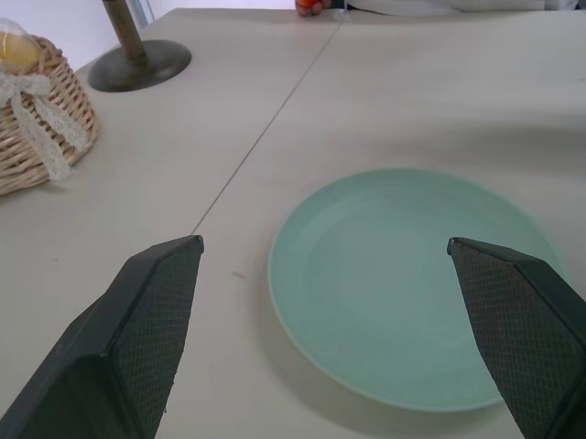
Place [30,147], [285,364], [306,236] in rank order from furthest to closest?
1. [30,147]
2. [306,236]
3. [285,364]

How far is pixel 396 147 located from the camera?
0.364 metres

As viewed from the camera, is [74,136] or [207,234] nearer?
[207,234]

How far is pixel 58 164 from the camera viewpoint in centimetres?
36.7

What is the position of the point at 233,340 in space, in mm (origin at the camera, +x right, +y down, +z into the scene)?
(-40, 80, 242)

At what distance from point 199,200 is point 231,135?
105 mm

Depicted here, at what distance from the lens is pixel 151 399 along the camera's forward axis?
2.72 inches

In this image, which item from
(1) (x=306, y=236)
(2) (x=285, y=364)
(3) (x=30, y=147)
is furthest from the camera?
(3) (x=30, y=147)

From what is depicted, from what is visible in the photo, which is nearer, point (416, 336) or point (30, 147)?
point (416, 336)

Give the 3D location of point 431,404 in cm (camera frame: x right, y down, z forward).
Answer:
(7.4, 9.9, 19.3)

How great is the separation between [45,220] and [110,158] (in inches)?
3.93

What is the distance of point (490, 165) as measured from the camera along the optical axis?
1.086 ft

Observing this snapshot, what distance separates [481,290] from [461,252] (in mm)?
13

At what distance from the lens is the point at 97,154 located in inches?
16.68

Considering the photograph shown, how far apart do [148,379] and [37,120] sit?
38.3 cm

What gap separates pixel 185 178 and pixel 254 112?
5.22 inches

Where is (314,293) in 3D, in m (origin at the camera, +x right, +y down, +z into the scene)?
(0.015, 0.051, 0.254)

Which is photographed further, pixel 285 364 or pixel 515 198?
pixel 515 198

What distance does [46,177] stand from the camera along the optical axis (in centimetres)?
37.8

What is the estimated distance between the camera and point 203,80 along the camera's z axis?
523mm

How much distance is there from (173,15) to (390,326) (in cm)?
76.8

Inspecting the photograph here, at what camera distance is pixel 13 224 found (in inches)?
13.96

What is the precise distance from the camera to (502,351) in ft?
0.257
